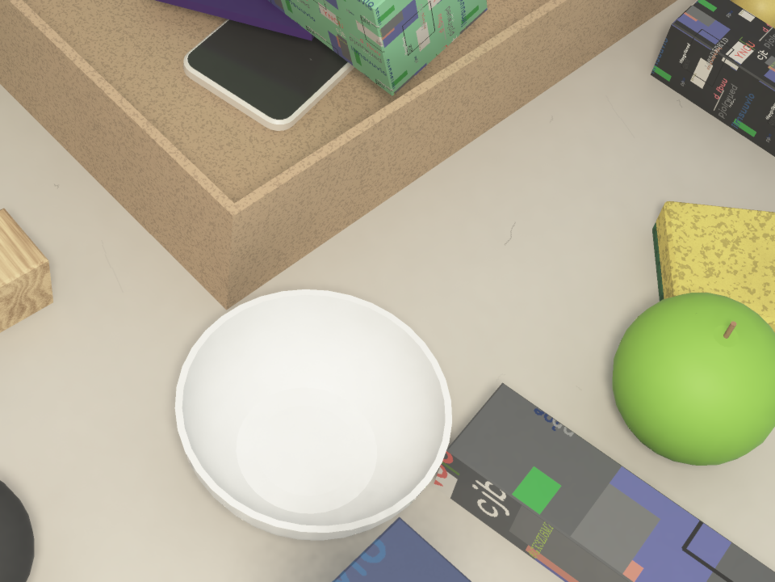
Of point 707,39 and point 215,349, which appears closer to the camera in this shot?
point 215,349

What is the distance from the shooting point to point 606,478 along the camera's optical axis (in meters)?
0.608

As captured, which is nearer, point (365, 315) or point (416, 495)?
point (416, 495)

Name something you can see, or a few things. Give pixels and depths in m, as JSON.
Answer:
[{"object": "bowl", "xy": [312, 414], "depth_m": 0.643}]

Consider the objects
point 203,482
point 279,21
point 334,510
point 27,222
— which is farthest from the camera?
point 279,21

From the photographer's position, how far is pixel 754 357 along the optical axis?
2.007 feet

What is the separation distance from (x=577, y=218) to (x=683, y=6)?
0.606 feet

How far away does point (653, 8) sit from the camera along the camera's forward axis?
0.820 m

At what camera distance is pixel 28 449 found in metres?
0.619

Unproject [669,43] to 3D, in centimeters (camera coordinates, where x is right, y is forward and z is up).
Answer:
(15.7, 77.7, 13.8)

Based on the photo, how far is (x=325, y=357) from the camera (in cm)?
64.9

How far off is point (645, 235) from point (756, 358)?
0.139m

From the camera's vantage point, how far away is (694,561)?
591 mm

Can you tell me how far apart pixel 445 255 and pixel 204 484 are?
0.195 meters

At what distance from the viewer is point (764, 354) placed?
24.21 inches

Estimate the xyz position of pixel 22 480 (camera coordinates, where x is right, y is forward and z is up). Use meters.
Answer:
(-0.160, 0.610, -0.083)

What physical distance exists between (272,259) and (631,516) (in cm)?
20.9

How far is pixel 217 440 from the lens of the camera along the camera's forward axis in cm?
62.0
